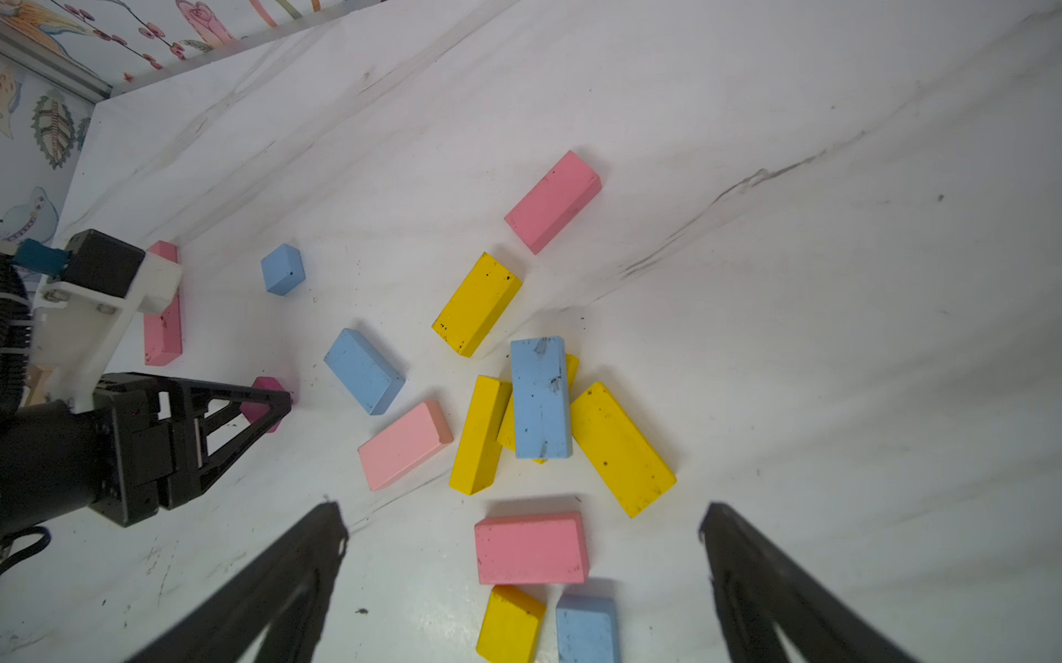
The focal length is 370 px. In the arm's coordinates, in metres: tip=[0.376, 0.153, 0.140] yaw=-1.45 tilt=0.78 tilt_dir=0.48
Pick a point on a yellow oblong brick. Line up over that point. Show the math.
Yellow oblong brick: at (632, 468)
Going straight down, the gripper lands at: (595, 471)
Error right in the image: about 0.022 m
Error up in the image: about 0.003 m
Image right, in the arm's axes = (cos(yaw), sin(yaw)) = (cos(-1.45), sin(-1.45)) = (0.121, -0.993)
Image up, in the arm's axes = (-sin(yaw), cos(yaw)) = (0.993, 0.121)
Move = error right * image right + error up * image up = 0.022 * (0.121, -0.993) + 0.003 * (0.993, 0.121) = (0.006, -0.021) m
Goal = tip + move = (0.376, 0.153) + (0.006, -0.021) = (0.382, 0.132) m
Length of the move = sqrt(0.006^2 + (-0.021)^2) = 0.022 m
Lined up already (within 0.02 m)? 0.022 >= 0.02, so no
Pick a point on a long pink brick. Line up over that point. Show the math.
Long pink brick: at (160, 325)
Going straight down, the gripper lands at: (595, 471)
Error right in the image: about -0.401 m
Error up in the image: about 0.106 m
Image right, in the arm's axes = (cos(yaw), sin(yaw)) = (cos(-1.45), sin(-1.45)) = (0.121, -0.993)
Image up, in the arm's axes = (-sin(yaw), cos(yaw)) = (0.993, 0.121)
Move = error right * image right + error up * image up = -0.401 * (0.121, -0.993) + 0.106 * (0.993, 0.121) = (0.057, 0.411) m
Goal = tip + move = (0.376, 0.153) + (0.057, 0.411) = (0.433, 0.564) m
Length of the move = sqrt(0.057^2 + 0.411^2) = 0.415 m
Lined up already (within 0.02 m)? 0.415 >= 0.02, so no
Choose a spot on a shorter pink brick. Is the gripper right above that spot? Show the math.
Shorter pink brick: at (415, 438)
Going straight down, the gripper lands at: (595, 471)
Error right in the image: about -0.113 m
Error up in the image: about 0.016 m
Image right, in the arm's axes = (cos(yaw), sin(yaw)) = (cos(-1.45), sin(-1.45)) = (0.121, -0.993)
Image up, in the arm's axes = (-sin(yaw), cos(yaw)) = (0.993, 0.121)
Move = error right * image right + error up * image up = -0.113 * (0.121, -0.993) + 0.016 * (0.993, 0.121) = (0.002, 0.114) m
Goal = tip + move = (0.376, 0.153) + (0.002, 0.114) = (0.378, 0.267) m
Length of the move = sqrt(0.002^2 + 0.114^2) = 0.114 m
Lined up (within 0.02 m)? 0.114 >= 0.02, so no
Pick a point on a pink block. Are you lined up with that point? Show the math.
Pink block: at (569, 185)
Going straight down, the gripper lands at: (595, 471)
Error right in the image: about -0.006 m
Error up in the image: about 0.162 m
Image right, in the arm's axes = (cos(yaw), sin(yaw)) = (cos(-1.45), sin(-1.45)) = (0.121, -0.993)
Image up, in the arm's axes = (-sin(yaw), cos(yaw)) = (0.993, 0.121)
Move = error right * image right + error up * image up = -0.006 * (0.121, -0.993) + 0.162 * (0.993, 0.121) = (0.160, 0.026) m
Goal = tip + move = (0.376, 0.153) + (0.160, 0.026) = (0.536, 0.179) m
Length of the move = sqrt(0.160^2 + 0.026^2) = 0.162 m
Lined up (within 0.02 m)? 0.162 >= 0.02, so no
